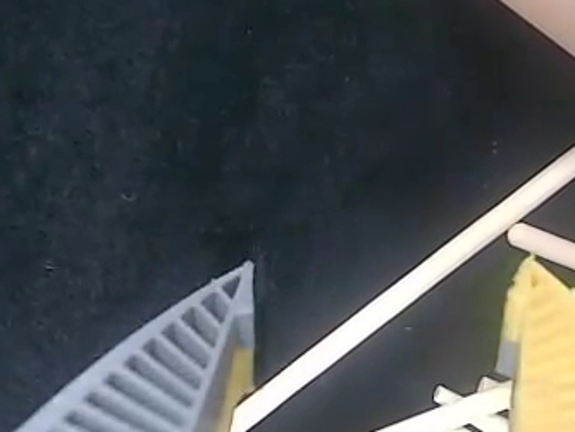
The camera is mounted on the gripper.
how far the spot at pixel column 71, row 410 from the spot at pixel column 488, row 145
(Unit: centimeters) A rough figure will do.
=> approx 11 cm
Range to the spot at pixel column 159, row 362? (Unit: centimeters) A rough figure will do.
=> Maybe 11 cm.
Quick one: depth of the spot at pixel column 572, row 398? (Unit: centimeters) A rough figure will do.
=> Looks like 10 cm.
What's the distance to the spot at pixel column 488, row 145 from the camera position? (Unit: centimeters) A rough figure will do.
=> Maybe 17 cm.
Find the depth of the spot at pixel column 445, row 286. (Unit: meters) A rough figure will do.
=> 0.18 m or so.
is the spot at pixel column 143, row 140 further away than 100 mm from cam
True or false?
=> true
